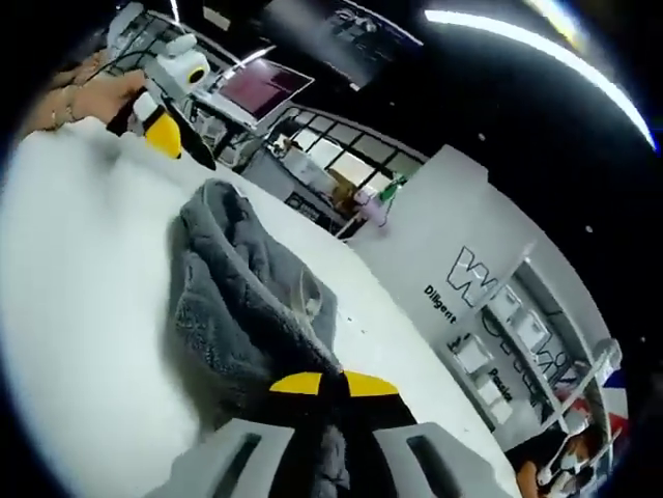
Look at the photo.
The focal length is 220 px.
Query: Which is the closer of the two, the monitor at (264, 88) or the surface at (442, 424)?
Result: surface at (442, 424)
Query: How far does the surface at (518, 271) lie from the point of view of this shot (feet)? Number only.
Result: 5.5
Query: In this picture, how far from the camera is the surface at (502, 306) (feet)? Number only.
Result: 5.0
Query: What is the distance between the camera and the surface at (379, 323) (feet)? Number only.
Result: 1.6
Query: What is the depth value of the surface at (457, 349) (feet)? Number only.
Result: 5.8
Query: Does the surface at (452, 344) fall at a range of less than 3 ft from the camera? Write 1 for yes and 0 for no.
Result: 0
